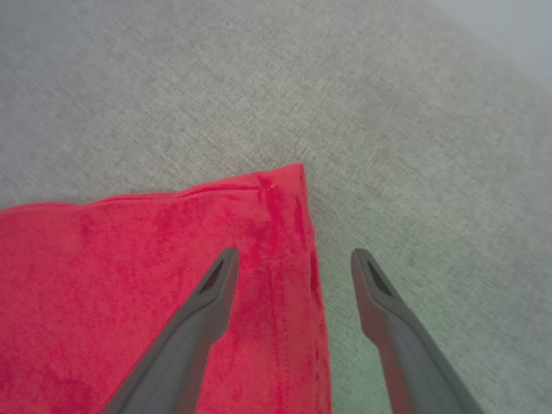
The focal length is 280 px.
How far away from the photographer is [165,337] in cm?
6.7

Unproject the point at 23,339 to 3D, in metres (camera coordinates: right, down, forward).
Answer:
(-0.107, 0.057, 0.122)

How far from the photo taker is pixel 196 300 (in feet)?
0.257

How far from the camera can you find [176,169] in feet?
0.457

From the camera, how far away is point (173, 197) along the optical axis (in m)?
0.134

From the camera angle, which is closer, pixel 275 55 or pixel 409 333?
pixel 409 333

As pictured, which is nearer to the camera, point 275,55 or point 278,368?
point 278,368

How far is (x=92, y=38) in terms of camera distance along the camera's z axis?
150 millimetres

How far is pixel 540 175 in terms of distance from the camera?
15.1 centimetres

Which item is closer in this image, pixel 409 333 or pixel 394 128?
pixel 409 333

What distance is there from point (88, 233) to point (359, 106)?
0.478 feet

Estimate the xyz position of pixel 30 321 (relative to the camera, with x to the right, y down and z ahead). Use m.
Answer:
(-0.105, 0.049, 0.123)

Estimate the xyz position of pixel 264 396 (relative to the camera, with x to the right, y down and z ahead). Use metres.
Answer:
(-0.005, 0.081, 0.121)

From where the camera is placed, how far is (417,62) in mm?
160

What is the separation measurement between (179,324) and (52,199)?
0.110 metres

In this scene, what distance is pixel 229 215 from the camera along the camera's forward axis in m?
0.128

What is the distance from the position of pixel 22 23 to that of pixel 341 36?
17.5 cm

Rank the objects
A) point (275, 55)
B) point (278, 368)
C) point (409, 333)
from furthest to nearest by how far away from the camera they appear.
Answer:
1. point (275, 55)
2. point (278, 368)
3. point (409, 333)

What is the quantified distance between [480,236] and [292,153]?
107mm

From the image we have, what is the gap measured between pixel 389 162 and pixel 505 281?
85 millimetres

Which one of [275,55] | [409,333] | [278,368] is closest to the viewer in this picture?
[409,333]

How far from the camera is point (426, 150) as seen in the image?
0.485 ft

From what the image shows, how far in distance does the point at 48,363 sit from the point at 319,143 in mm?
156
